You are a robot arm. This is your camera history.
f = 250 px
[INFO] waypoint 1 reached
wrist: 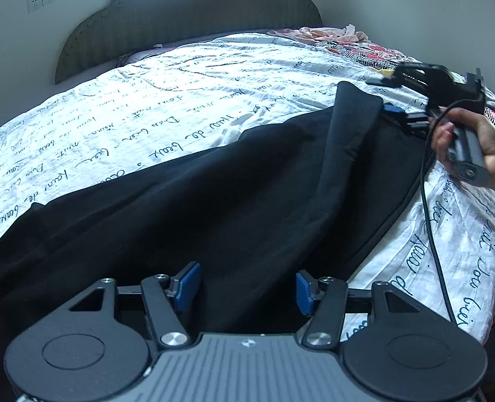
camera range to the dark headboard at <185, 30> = 1191 mm
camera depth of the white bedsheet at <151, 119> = 320 mm
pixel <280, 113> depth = 319 mm
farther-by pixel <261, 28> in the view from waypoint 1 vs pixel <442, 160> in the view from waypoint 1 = 1264 mm
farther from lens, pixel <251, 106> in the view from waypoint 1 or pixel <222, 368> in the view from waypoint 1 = Pixel <251, 106> in the view from waypoint 1
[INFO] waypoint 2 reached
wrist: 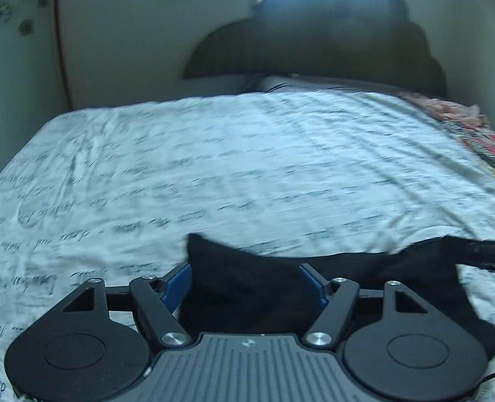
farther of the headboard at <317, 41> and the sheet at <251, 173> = The headboard
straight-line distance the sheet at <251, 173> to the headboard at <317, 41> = 1283 mm
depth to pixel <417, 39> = 1202 mm
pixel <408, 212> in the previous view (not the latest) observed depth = 189 mm
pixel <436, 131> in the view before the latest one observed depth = 234 mm
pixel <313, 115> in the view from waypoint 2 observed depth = 567 mm
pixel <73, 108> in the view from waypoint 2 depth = 1164 mm
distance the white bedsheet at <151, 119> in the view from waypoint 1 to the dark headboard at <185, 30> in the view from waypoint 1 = 1283 mm
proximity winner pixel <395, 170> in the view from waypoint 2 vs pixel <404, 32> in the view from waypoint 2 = Pixel <395, 170> in the view from waypoint 2
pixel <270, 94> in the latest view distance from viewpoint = 668 mm
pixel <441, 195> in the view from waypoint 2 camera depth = 325 mm
